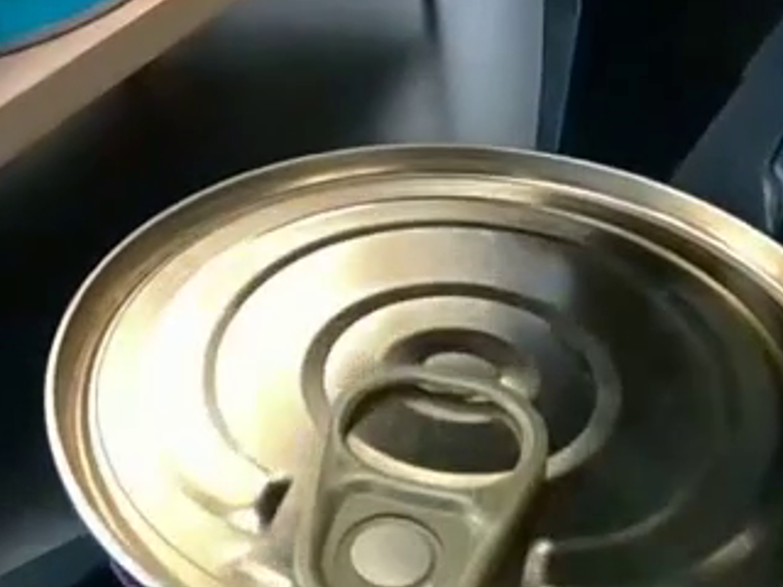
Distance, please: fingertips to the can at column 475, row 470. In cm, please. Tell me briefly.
Close to 3.6 cm.
